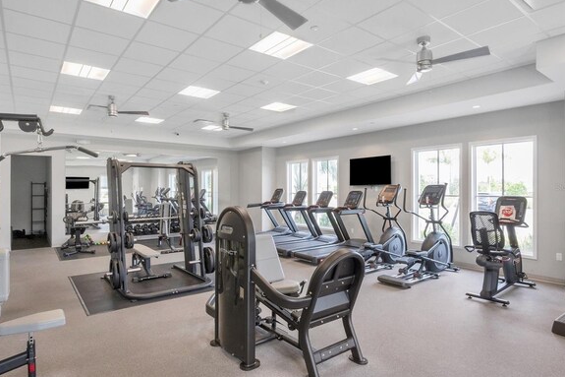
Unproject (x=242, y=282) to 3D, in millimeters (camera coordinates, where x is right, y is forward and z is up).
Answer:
(-313, 2705, -724)

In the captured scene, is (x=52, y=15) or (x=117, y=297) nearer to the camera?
(x=52, y=15)

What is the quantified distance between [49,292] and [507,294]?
20.4 feet

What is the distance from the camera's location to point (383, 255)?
247 inches

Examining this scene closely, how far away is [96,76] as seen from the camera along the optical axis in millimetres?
5018

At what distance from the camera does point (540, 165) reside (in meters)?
5.55

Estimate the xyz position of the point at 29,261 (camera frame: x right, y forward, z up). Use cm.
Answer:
(-500, 682, -144)

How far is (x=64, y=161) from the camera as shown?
29.0ft

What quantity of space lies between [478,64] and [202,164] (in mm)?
12434

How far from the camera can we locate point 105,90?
18.5ft

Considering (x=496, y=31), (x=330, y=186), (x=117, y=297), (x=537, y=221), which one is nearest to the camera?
(x=496, y=31)

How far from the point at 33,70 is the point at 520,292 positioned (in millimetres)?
7295

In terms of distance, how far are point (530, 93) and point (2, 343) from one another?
6878 millimetres

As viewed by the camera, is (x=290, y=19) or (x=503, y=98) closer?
(x=290, y=19)

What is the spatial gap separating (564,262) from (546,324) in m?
2.20

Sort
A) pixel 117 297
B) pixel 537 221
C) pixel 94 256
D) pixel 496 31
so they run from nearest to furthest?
pixel 496 31, pixel 117 297, pixel 537 221, pixel 94 256

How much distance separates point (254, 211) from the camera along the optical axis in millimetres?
11277

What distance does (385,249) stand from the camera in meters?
6.21

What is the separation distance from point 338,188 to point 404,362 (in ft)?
21.1

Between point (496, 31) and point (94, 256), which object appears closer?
point (496, 31)

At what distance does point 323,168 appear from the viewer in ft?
31.8

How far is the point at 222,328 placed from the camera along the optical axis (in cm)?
298

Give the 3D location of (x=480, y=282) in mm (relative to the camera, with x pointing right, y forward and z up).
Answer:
(2996, 5359, -1416)
